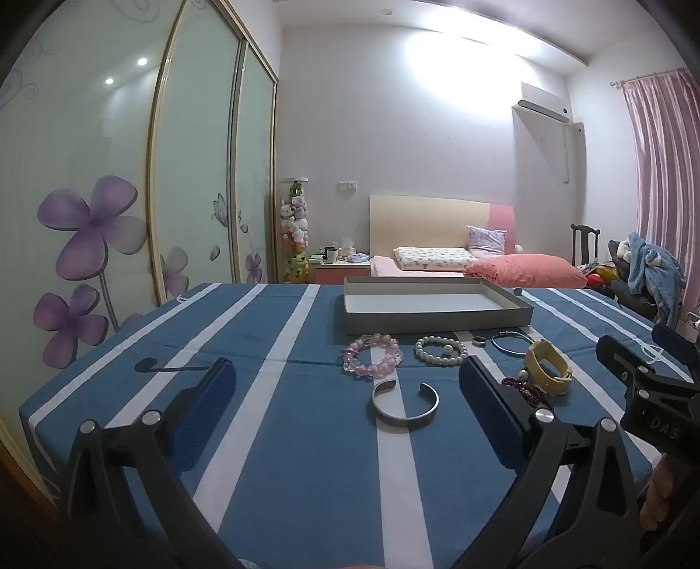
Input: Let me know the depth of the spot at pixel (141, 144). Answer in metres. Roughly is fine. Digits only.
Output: 0.64
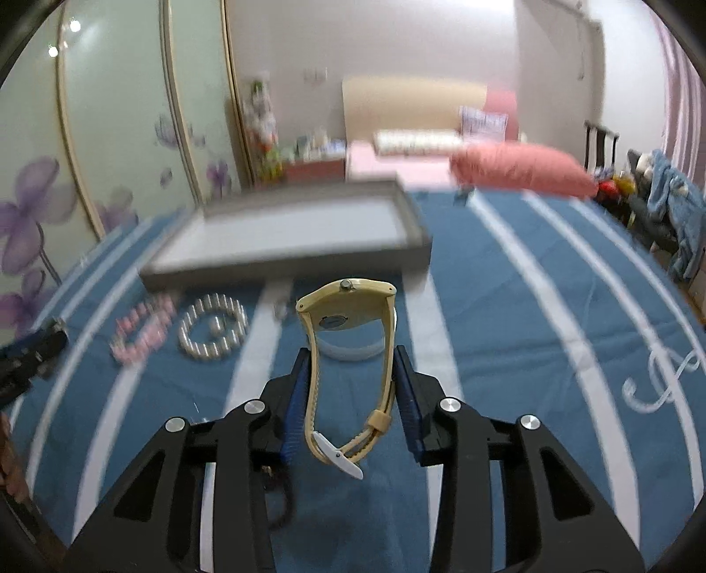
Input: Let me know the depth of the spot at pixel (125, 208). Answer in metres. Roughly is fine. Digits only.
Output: 0.85
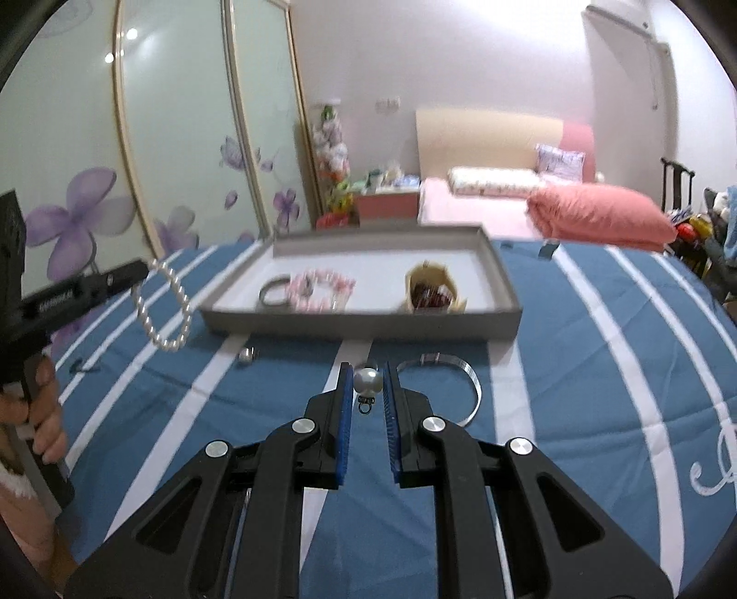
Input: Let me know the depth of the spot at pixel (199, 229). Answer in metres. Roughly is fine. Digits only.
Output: 1.11
